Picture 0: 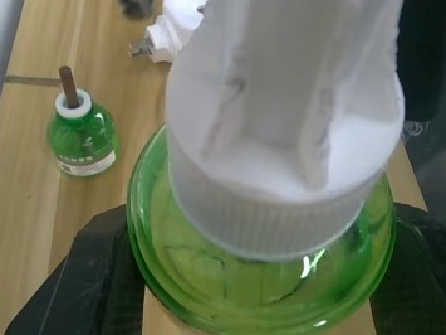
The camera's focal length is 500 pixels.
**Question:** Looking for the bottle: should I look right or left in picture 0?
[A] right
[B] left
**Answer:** B

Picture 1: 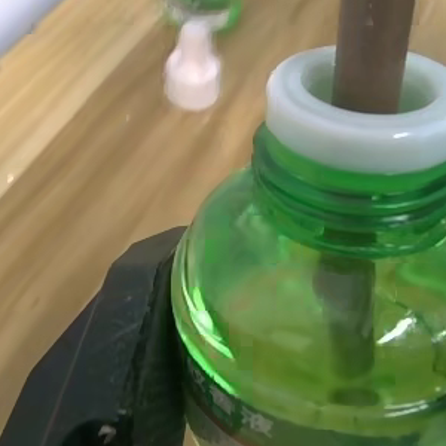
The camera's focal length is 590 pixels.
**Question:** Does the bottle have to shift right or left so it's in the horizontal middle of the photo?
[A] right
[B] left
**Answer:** B

